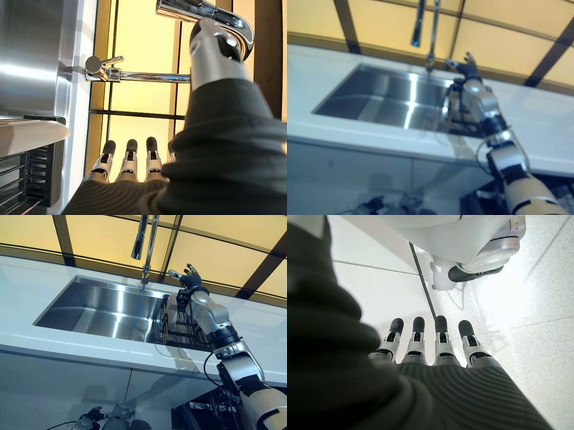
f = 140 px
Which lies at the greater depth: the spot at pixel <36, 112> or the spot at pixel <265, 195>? The spot at pixel <36, 112>.
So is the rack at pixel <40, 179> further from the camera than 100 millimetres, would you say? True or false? True.
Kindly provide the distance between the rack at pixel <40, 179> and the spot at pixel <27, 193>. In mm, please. 41 millimetres.
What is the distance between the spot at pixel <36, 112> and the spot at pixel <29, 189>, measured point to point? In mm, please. 173 millimetres.
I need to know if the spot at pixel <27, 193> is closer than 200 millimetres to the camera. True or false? False.
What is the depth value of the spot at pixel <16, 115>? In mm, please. 328 millimetres.
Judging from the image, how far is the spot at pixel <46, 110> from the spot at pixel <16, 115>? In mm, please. 71 millimetres.
